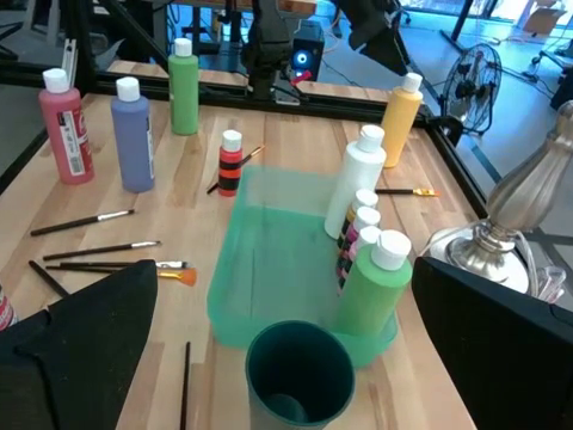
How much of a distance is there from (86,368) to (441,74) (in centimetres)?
398.3

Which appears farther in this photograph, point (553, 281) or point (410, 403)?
point (553, 281)

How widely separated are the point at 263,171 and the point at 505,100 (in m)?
3.60

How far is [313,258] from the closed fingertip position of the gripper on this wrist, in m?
0.41

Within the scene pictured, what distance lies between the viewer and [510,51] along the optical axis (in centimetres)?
429.3

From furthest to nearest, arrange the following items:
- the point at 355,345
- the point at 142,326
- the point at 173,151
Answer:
the point at 173,151
the point at 355,345
the point at 142,326

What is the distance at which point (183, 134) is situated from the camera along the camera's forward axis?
703 millimetres

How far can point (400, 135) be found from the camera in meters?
0.68

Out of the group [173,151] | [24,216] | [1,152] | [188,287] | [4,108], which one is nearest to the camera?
[188,287]

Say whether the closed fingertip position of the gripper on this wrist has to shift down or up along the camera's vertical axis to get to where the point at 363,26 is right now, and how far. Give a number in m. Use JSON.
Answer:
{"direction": "up", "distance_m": 0.259}

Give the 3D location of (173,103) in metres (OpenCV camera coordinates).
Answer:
(-0.200, -0.197, 0.666)

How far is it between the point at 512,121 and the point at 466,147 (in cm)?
76.9

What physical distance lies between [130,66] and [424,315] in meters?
0.96

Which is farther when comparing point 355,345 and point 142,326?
point 355,345

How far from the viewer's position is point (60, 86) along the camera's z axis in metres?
0.47

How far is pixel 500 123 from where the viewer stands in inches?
121.75

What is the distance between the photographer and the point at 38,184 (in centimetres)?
54.2

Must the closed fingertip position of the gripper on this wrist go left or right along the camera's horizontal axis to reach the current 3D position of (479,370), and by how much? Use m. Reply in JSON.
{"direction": "right", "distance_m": 0.038}

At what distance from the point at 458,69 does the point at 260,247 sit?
2.51m

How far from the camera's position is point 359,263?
0.34 meters

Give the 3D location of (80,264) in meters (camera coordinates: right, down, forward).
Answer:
(-0.248, 0.060, 0.445)

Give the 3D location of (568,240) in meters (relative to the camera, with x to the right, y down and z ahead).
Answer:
(1.465, 0.133, 2.107)

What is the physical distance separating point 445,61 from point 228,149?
13.040 ft

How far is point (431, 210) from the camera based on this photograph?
64.3 cm

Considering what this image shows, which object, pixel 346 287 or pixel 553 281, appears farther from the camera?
pixel 553 281

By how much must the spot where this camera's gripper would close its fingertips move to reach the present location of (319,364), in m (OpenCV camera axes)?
(0.025, 0.110, 0.221)

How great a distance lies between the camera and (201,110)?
785 mm
